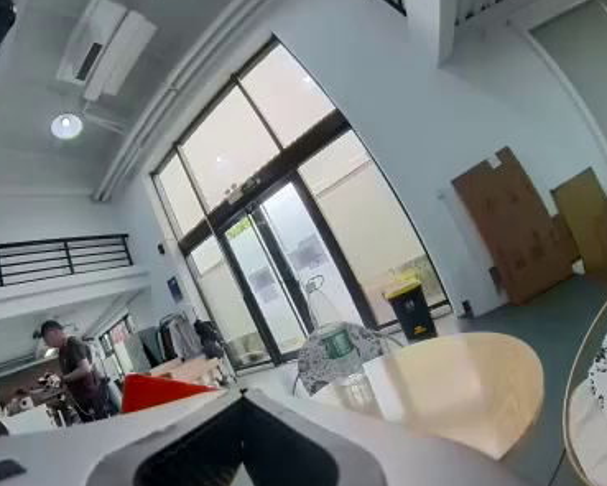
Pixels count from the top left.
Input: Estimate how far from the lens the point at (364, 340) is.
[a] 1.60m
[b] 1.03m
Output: b
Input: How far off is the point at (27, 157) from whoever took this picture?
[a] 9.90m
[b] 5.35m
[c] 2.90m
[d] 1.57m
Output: c
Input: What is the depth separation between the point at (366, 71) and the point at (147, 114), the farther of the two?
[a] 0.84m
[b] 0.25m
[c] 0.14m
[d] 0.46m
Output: a
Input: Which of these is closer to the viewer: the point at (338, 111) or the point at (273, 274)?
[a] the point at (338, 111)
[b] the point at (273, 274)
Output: a
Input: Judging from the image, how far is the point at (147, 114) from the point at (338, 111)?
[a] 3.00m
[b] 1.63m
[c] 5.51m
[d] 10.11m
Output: a
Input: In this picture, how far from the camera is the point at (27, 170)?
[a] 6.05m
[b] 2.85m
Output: b
